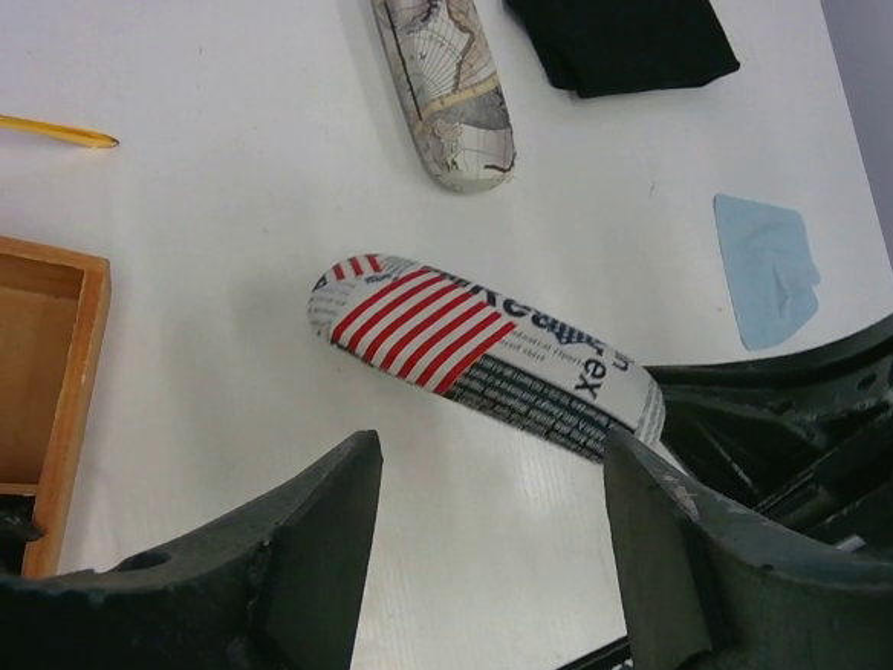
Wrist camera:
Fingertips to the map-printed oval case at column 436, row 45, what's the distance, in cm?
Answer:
28.2 centimeters
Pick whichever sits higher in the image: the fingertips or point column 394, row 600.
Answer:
the fingertips
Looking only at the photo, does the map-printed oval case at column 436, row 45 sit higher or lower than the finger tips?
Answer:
higher
